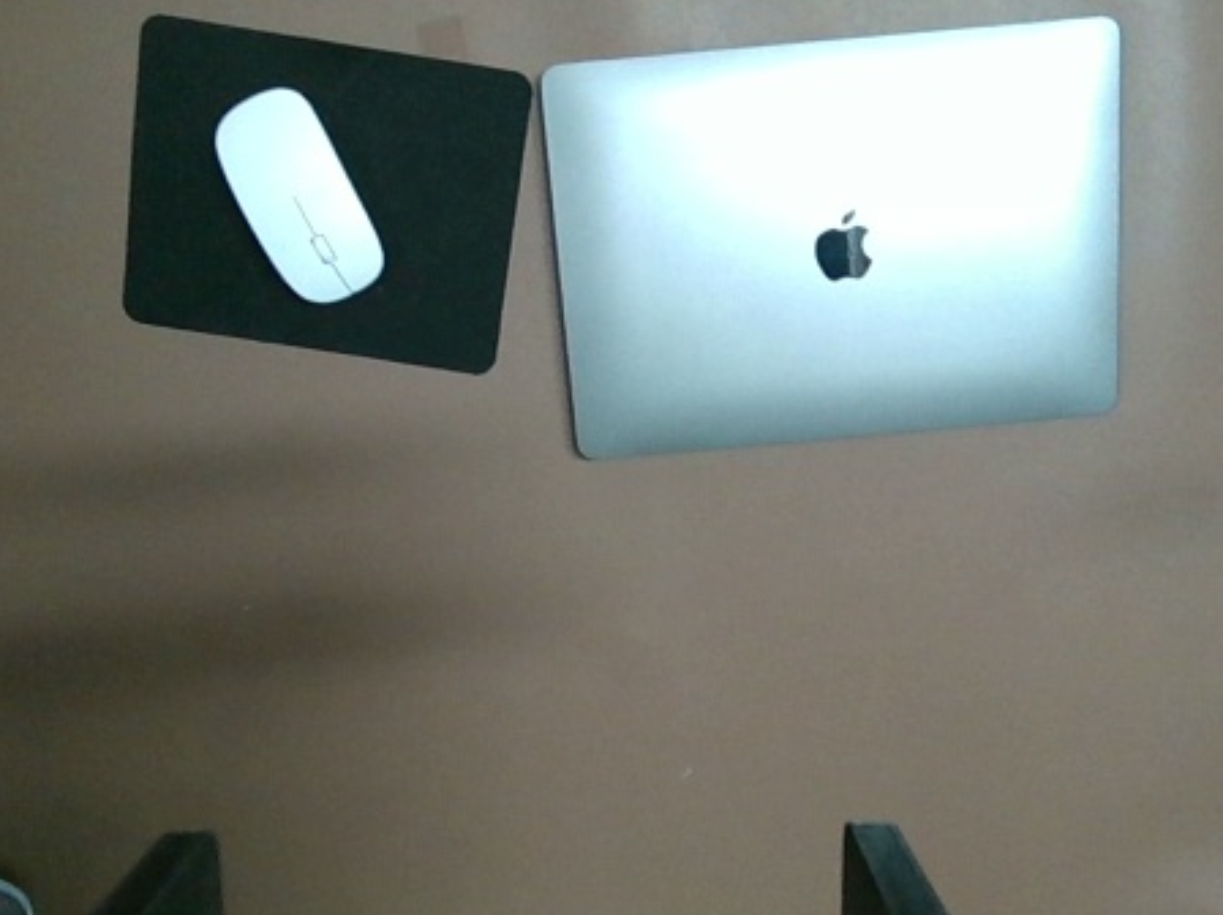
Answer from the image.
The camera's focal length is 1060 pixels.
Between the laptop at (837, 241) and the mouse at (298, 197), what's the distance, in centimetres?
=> 28.4
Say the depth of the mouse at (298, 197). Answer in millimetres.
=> 542
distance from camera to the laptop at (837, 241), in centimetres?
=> 56.4
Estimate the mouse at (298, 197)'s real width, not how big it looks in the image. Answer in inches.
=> 2.2
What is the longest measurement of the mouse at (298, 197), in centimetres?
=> 11.2
